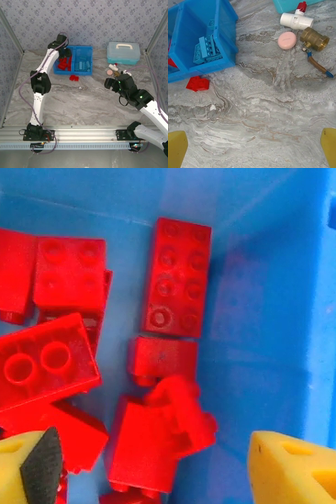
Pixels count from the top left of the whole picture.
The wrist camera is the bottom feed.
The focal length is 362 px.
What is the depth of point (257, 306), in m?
0.147
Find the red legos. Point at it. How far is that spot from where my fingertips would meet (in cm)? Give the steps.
Where the fingertips would meet: at (151, 451), depth: about 9.3 cm
Red legos: at (176, 276), depth: about 19.4 cm
Forward = object depth - fingertip depth = 19.4 - 9.3 = 10.1 cm
Right of the fingertips: about 1.5 cm
Down from the fingertips: about -5.6 cm
Straight-line distance = sqrt(forward^2 + right^2 + down^2) = sqrt(10.1^2 + 1.5^2 + (-5.6)^2) = 11.6 cm
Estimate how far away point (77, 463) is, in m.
0.168
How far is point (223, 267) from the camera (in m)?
0.187
